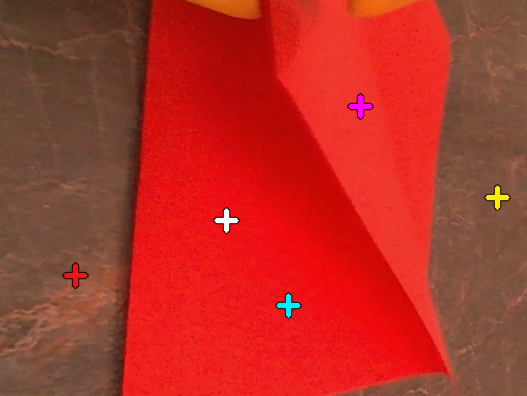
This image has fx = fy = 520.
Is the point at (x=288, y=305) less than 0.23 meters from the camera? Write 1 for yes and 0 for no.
1
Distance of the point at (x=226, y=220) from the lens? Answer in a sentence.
It's about 0.109 meters away.
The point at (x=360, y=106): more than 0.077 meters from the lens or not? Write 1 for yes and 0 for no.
1
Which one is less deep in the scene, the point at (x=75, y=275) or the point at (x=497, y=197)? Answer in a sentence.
It looks like the point at (x=75, y=275) is nearer.
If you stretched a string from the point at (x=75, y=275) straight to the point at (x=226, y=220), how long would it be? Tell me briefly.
roughly 0.031 meters
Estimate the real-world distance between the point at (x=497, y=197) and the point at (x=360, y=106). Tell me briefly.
approx 0.084 meters
